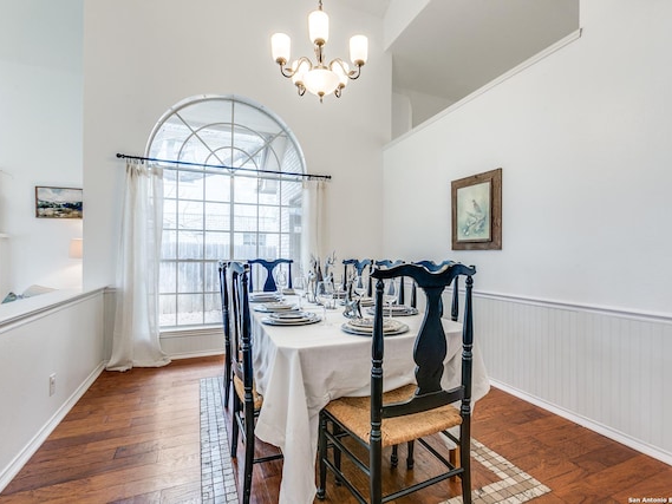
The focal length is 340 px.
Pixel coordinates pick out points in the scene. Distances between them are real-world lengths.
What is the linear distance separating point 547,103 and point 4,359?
12.4 ft

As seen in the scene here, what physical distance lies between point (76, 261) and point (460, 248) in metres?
5.02

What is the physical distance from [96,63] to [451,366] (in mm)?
4342

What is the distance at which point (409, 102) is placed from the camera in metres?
5.59

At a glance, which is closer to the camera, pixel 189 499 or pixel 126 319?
pixel 189 499

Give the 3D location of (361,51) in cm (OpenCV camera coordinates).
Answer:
(19, -145, 247)

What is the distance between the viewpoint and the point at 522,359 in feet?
9.08

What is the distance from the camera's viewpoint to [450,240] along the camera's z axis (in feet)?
11.7

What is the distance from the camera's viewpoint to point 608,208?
2.16 m

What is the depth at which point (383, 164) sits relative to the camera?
189 inches

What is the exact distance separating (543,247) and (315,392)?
214 centimetres

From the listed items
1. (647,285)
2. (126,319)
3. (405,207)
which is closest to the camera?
(647,285)

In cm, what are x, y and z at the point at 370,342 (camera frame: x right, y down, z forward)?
(16, 41, 153)

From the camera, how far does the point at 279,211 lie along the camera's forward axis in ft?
14.5

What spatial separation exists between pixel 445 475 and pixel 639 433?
1.50m

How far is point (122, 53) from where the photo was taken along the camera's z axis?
368cm

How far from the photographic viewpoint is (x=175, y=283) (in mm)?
4008

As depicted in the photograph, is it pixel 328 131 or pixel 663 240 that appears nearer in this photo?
pixel 663 240

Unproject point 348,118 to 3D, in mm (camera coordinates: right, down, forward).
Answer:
(186, -1800, 4602)

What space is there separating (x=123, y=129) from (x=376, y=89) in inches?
123

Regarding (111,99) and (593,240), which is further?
(111,99)

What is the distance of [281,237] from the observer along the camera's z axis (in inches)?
175

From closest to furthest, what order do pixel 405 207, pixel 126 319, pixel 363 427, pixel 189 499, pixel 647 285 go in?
pixel 363 427 → pixel 189 499 → pixel 647 285 → pixel 126 319 → pixel 405 207
